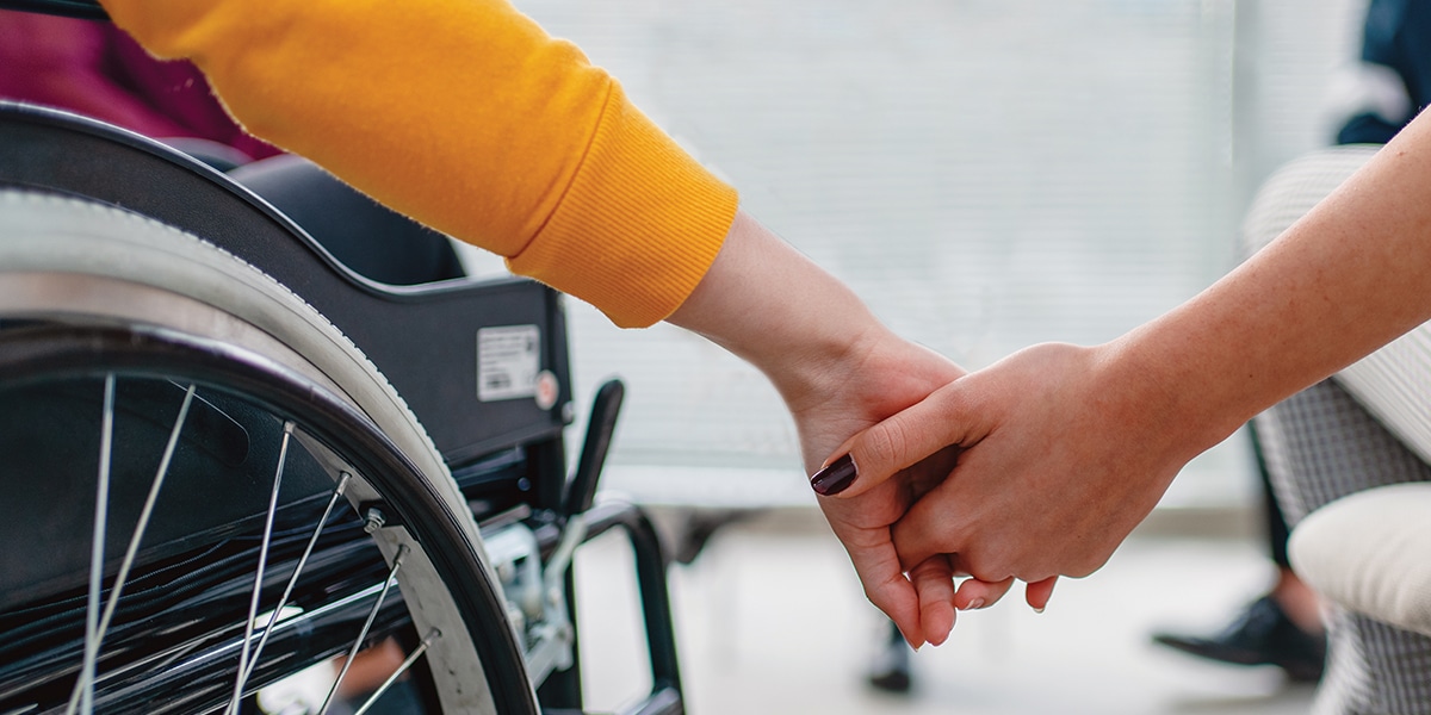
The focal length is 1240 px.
is the black shoe at pixel (1259, 642) nearer to camera compared to the ribbed cuff at pixel (631, 223) no
Estimate the true distance between the ribbed cuff at pixel (631, 223) and the spot at pixel (990, 14). 1.7 m
Distance of the spot at pixel (18, 353) from the lens? 0.4 m
Where along the depth axis is the spot at pixel (990, 14), counting from the camera? 2.2 m
Estimate depth: the spot at pixel (1147, 131). 2.2 m
Between the black shoe at pixel (1259, 642) and the spot at pixel (1147, 131), how far is it? 1.0 m
Tell me how far into the scene the spot at pixel (1219, 182) sits, measured from the camera. 2.2 m
